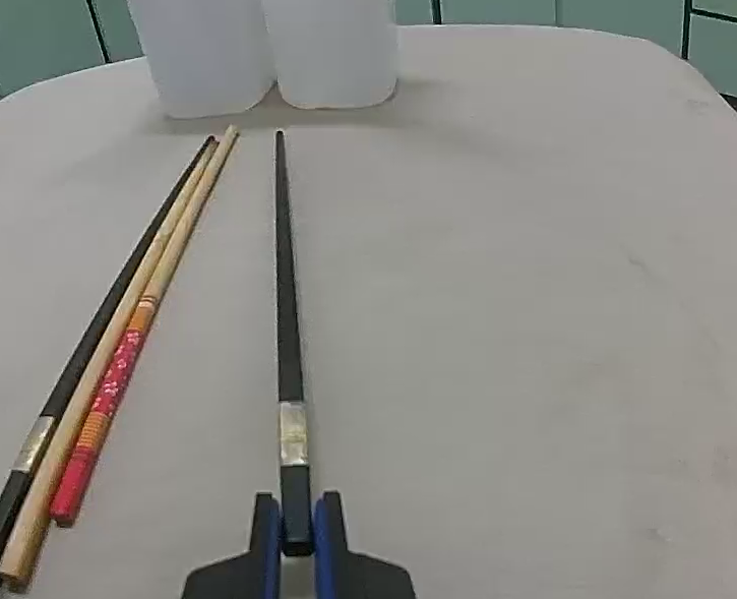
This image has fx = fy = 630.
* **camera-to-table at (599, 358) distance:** 6.7 inches.
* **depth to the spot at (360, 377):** 6.8 inches.
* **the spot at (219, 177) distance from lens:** 11.0 inches.
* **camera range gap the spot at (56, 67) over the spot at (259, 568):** 57.6 inches.
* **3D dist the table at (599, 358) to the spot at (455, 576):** 3.1 inches.
